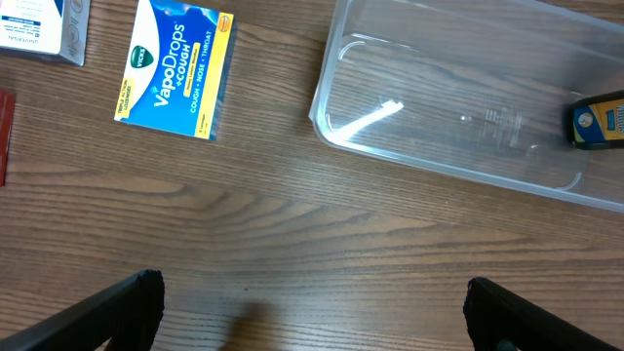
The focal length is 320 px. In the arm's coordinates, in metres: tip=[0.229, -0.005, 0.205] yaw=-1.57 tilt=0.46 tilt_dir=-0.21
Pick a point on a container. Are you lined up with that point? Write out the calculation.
Container: at (455, 74)
Where the gripper would land: (288, 208)
Offset right in the picture ≈ 0.169 m
Offset up in the picture ≈ 0.138 m
Picture right, in the arm's axes = (cos(yaw), sin(yaw)) = (cos(-1.57), sin(-1.57)) = (0.001, -1.000)
Picture up, in the arm's axes = (-sin(yaw), cos(yaw)) = (1.000, 0.001)
Move = offset right × picture right + offset up × picture up = 0.169 × (0.001, -1.000) + 0.138 × (1.000, 0.001) = (0.138, -0.169) m
Goal = tip + move = (0.229, -0.005) + (0.138, -0.169) = (0.367, -0.174) m
Length of the move = √(0.138² + (-0.169)²) = 0.218 m
Lined up (within 0.02 m)? 0.218 ≥ 0.02, so no
